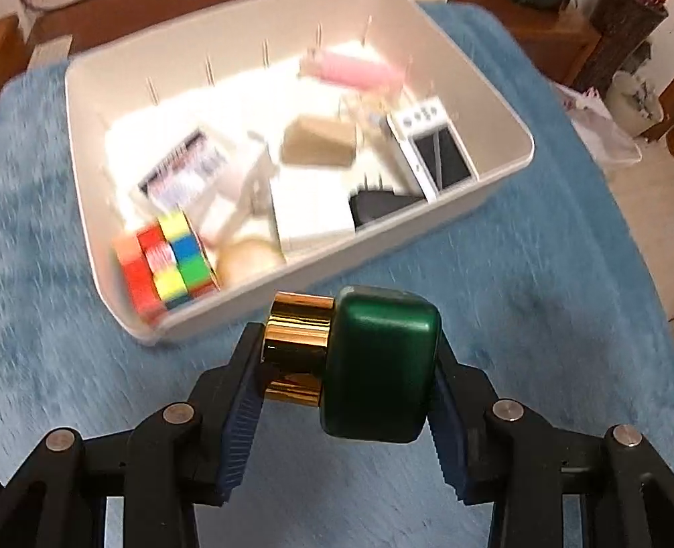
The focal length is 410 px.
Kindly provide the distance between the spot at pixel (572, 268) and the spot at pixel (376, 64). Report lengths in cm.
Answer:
roughly 26.7 centimeters
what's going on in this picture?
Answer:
a black gripper is holding a shiny container with a metallic lid over a cloth-covered surface, near a bin full of assorted small items.
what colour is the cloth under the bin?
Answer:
the cloth is blue.
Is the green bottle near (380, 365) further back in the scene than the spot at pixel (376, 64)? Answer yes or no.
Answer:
No.
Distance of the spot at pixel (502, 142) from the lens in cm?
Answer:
Roughly 29.8 centimeters from the viewpoint.
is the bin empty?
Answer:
no, there are several things in it.
